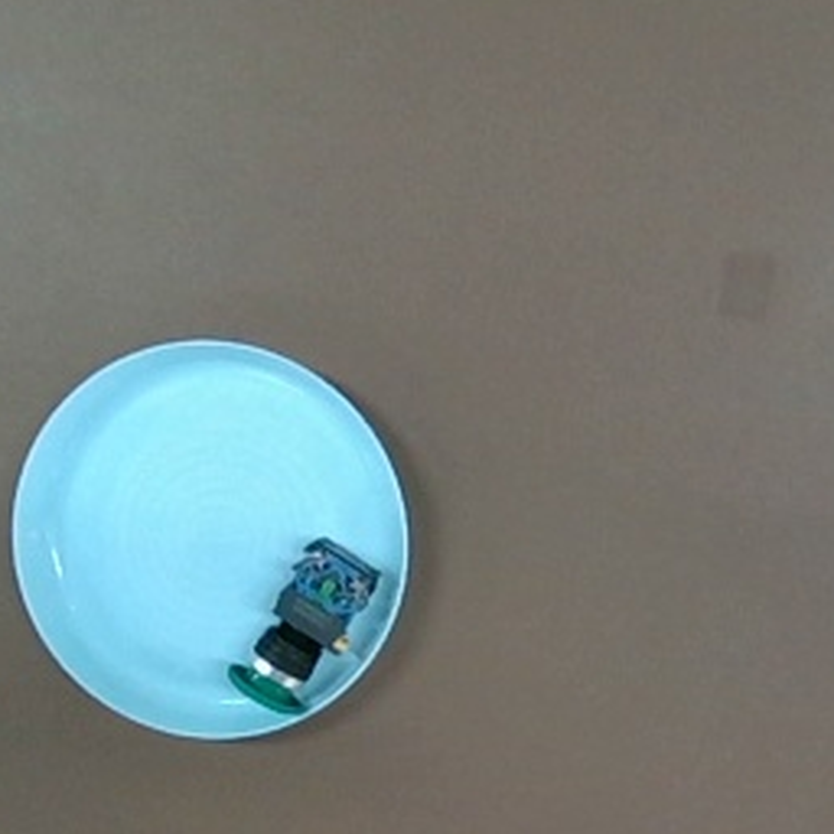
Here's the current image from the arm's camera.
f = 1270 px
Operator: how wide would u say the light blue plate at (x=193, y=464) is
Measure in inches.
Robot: 7.2
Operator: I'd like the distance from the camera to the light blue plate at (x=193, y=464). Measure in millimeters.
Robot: 593
